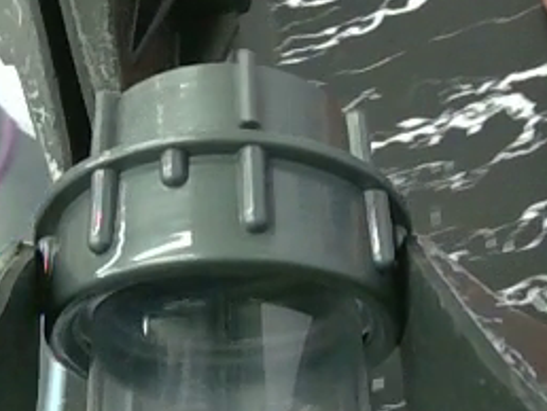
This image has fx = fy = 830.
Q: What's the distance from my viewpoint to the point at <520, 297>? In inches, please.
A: 17.9 inches
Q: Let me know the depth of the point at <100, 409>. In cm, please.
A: 13.2 centimetres
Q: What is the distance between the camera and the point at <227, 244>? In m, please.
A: 0.119 metres
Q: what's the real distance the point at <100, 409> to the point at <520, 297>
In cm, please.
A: 36.1 centimetres
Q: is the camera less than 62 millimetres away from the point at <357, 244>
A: No
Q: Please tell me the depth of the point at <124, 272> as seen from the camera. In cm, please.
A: 12.1 centimetres
